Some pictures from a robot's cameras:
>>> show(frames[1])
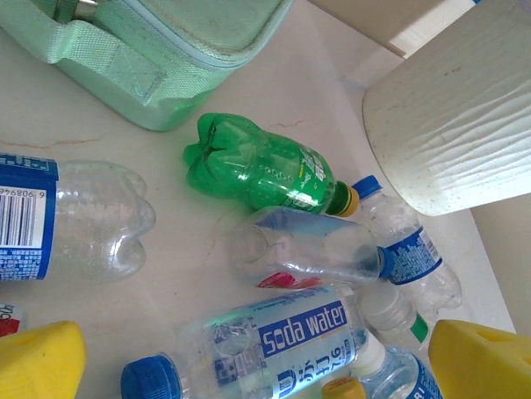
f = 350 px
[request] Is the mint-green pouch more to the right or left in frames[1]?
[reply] Left.
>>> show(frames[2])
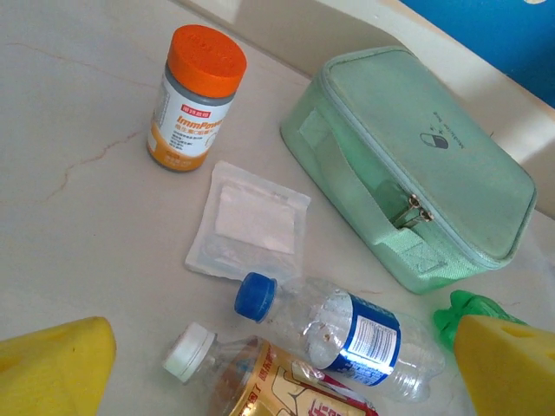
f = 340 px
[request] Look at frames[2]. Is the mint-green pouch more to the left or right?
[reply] Right.
